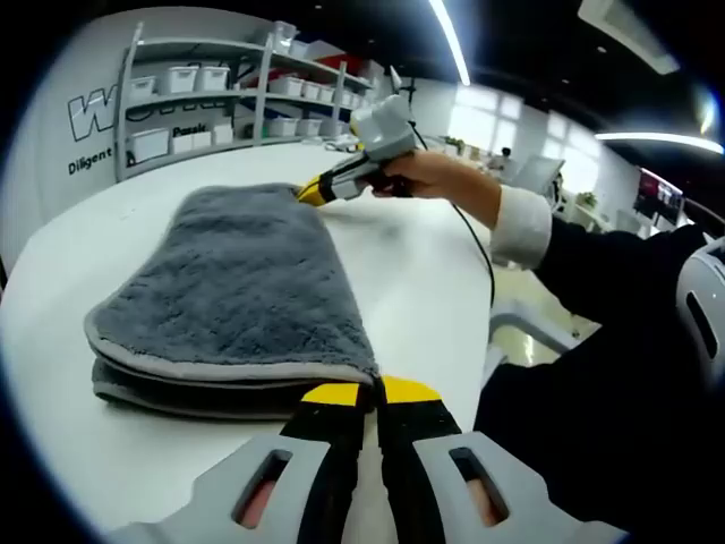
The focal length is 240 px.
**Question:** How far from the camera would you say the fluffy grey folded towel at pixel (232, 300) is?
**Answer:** 0.144 m

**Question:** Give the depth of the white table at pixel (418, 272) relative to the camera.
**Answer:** 0.247 m

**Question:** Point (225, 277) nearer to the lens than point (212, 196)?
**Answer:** Yes

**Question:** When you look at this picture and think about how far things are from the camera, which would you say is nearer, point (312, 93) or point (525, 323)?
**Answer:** Point (525, 323)

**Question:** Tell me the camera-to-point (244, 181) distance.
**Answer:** 0.459 m

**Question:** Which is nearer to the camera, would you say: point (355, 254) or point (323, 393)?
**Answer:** Point (323, 393)

